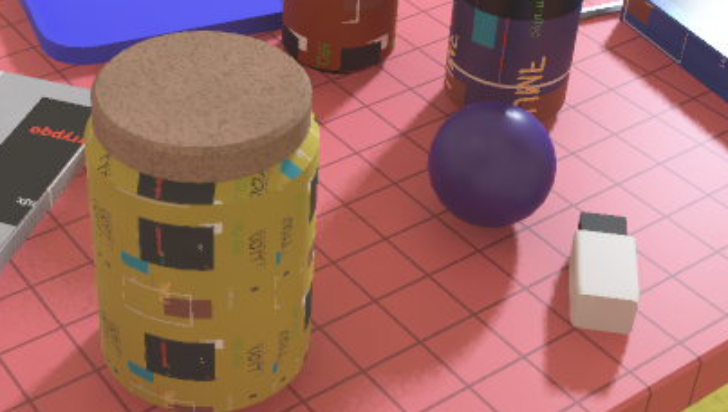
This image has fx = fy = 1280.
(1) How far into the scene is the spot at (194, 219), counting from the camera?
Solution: roughly 426 millimeters
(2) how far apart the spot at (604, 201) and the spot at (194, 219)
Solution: roughly 252 millimeters
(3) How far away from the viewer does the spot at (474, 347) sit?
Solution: roughly 531 millimeters
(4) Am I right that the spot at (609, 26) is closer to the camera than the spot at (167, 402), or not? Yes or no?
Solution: no
